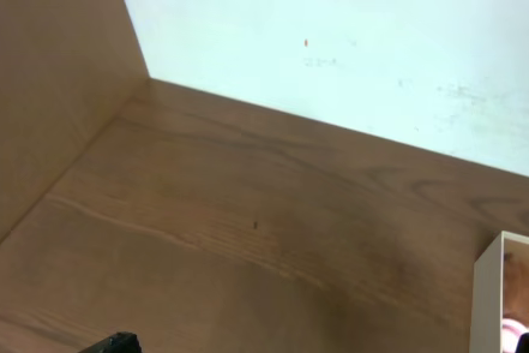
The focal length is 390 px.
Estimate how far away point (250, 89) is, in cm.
79.3
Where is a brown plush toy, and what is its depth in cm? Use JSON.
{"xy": [522, 307], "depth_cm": 53.2}
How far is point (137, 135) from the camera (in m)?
0.759
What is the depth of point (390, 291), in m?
0.608
